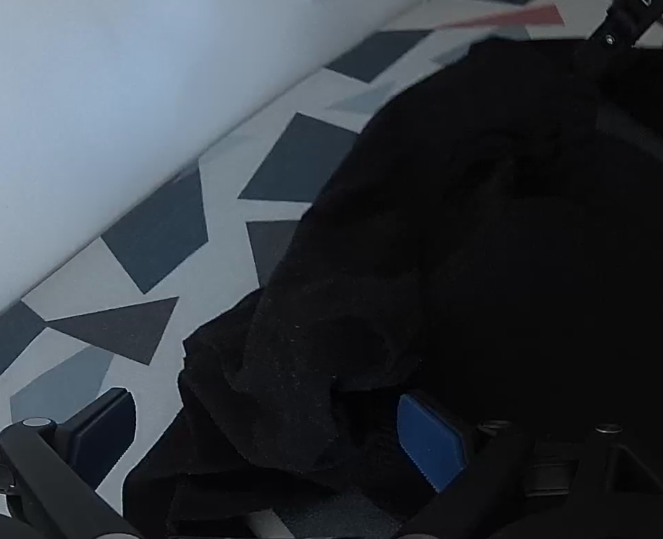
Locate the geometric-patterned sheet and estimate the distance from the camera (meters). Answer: (153, 234), 0.40 metres
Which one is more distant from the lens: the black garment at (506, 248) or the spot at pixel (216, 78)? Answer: The spot at pixel (216, 78)
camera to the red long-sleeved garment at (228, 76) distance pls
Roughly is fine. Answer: Not found
